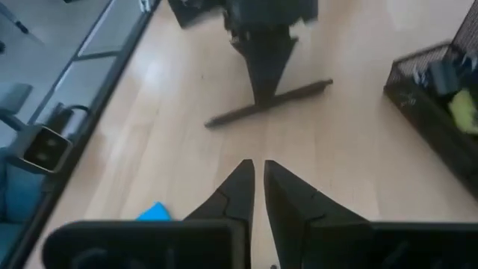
(1) The black organizer near [437, 93] is the target. How far do I shift sideways and vertically to align? Tell me briefly.
Solution: Shift it 15.3 centimetres right and 1.6 centimetres up.
(2) If the end effector travels 20 centimetres straight along where it's pointed, does it stop short of the black organizer near [437, 93]?
Solution: no
